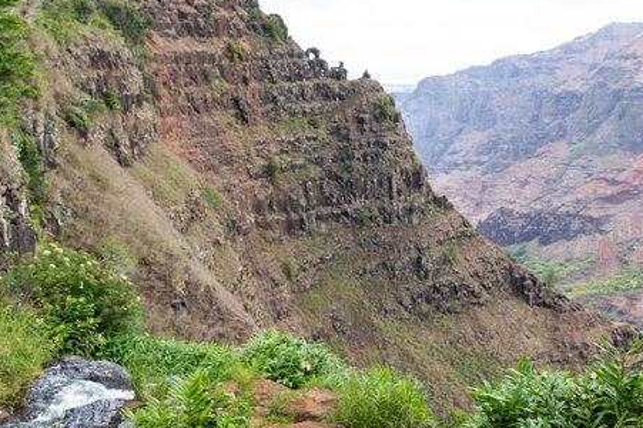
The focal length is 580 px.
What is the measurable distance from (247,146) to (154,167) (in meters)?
16.9

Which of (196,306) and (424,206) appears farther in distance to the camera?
(424,206)

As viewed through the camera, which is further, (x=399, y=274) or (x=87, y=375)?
(x=399, y=274)

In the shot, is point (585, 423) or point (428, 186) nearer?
point (585, 423)

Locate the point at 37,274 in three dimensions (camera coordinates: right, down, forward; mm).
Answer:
(-5025, 1107, 10852)

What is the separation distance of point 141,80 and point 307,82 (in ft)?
85.1

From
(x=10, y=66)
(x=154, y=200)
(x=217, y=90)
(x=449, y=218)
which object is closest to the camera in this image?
(x=10, y=66)

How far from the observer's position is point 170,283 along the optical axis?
103 feet

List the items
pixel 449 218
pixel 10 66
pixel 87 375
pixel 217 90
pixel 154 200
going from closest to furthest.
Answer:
pixel 87 375 < pixel 10 66 < pixel 154 200 < pixel 217 90 < pixel 449 218

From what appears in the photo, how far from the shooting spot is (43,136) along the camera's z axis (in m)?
28.7

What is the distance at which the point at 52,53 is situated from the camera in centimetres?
3709

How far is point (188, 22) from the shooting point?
65494 millimetres

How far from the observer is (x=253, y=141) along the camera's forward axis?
6571 centimetres

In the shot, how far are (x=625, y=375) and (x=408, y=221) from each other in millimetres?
68868

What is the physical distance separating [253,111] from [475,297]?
33940 mm

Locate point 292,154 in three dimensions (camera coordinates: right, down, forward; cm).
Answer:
(-312, -685, 6872)

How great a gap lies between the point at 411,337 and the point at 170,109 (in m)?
33.8

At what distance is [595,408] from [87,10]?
5397 centimetres

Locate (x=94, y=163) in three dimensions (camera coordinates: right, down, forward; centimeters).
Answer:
(-1302, -287, 3532)

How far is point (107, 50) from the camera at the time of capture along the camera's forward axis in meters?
46.2

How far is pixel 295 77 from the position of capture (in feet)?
242

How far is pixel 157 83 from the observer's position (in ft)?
190

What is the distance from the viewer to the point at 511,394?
15.4ft
